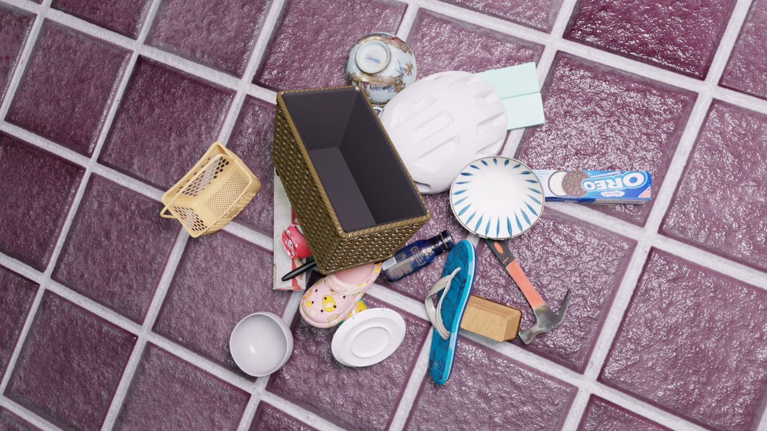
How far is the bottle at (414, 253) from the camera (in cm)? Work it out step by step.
Edge pixels: (382, 273), (452, 237)
Real size ≈ 16.2 cm
Apparent size = √((452 - 382)² + (273 - 237)²) = 79 px
Focal length ≈ 550 px
Depth = focal length × real size / apparent size = 550 × 16.2 / 79 = 112.8 cm
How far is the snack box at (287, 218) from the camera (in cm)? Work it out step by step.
Edge pixels: (275, 172), (273, 289)
Real size ≈ 25.3 cm
Apparent size = √((275 - 273)² + (289 - 172)²) = 117 px
Depth = focal length × real size / apparent size = 550 × 25.3 / 117 = 118.9 cm
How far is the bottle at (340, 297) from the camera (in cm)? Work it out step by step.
Edge pixels: (372, 263), (319, 328)
Real size ≈ 17.5 cm
Apparent size = √((372 - 319)² + (328 - 263)²) = 84 px
Depth = focal length × real size / apparent size = 550 × 17.5 / 84 = 114.6 cm
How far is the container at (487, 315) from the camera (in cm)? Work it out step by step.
Edge pixels: (465, 310), (519, 328)
Real size ≈ 11.2 cm
Apparent size = √((519 - 465)² + (328 - 310)²) = 57 px
Depth = focal length × real size / apparent size = 550 × 11.2 / 57 = 108.1 cm
